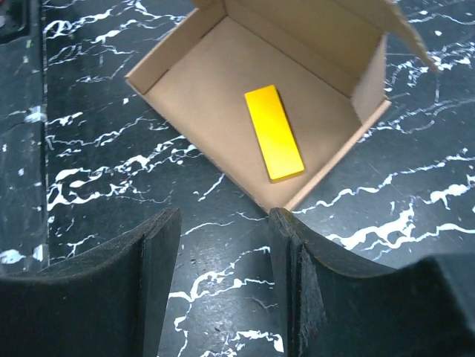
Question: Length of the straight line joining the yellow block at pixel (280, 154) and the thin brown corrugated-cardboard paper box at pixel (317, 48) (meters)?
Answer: 0.095

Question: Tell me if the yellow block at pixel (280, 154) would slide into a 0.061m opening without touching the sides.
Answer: yes

